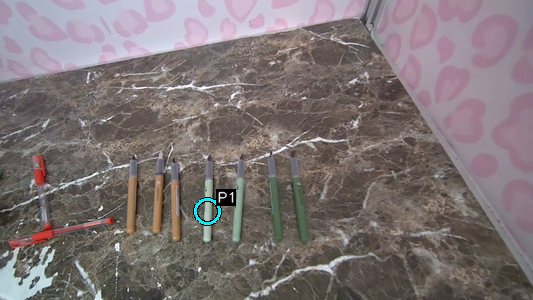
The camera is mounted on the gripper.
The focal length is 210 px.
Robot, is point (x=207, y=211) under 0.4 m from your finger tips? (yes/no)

Yes

